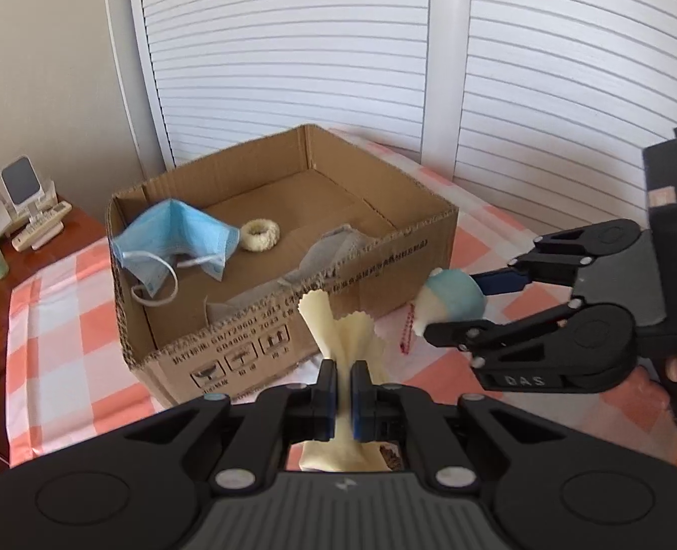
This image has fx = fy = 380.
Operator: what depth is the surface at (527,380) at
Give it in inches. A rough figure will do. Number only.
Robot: 6
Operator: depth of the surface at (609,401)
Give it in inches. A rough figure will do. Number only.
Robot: 9
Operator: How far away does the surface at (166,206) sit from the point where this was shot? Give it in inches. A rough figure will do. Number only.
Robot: 12
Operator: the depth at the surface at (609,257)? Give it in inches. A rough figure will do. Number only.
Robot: 7
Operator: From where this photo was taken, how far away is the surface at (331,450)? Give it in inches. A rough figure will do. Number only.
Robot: 5
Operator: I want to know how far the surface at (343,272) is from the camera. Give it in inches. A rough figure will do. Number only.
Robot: 9
